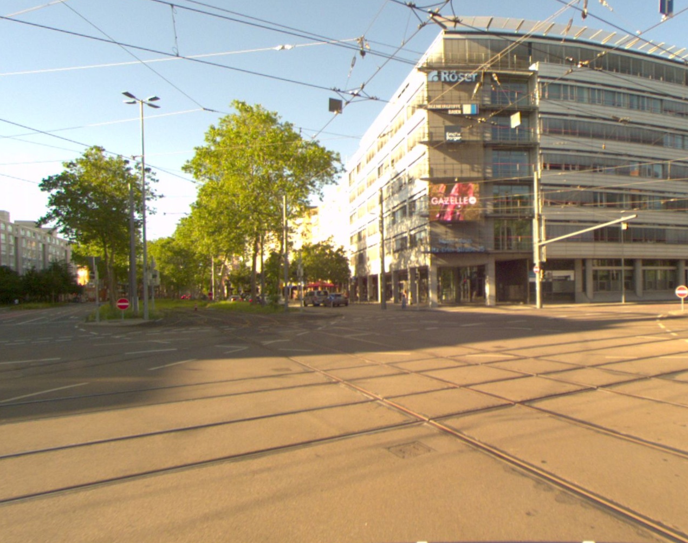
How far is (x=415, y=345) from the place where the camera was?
14.9 m

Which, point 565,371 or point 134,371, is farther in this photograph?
point 134,371

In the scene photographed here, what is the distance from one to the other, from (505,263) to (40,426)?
46740 mm

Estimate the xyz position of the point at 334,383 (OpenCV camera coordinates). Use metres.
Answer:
(-0.09, 2.10, 9.29)

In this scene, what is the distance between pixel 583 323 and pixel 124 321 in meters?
25.4

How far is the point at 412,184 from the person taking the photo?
49.2 meters

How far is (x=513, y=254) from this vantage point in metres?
43.6

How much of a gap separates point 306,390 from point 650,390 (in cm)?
597

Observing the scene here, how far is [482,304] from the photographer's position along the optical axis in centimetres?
4752

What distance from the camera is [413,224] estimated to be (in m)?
49.3

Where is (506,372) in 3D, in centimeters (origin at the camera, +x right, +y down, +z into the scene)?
(354, 216, 1000)

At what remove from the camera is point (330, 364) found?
11.8m

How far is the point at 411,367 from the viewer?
10.6 metres

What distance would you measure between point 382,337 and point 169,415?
37.3ft

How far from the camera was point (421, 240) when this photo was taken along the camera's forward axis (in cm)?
4743

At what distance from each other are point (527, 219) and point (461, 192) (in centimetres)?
712

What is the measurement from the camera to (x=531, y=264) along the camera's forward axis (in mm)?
44532

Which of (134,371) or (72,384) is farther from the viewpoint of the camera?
(134,371)

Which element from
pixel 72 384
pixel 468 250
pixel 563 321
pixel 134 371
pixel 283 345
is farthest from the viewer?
pixel 468 250

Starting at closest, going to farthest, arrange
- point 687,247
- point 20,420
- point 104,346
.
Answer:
point 20,420, point 104,346, point 687,247

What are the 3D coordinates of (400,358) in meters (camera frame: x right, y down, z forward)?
(1.52, 2.17, 12.16)

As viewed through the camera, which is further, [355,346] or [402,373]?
[355,346]

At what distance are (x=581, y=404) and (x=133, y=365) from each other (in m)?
10.6
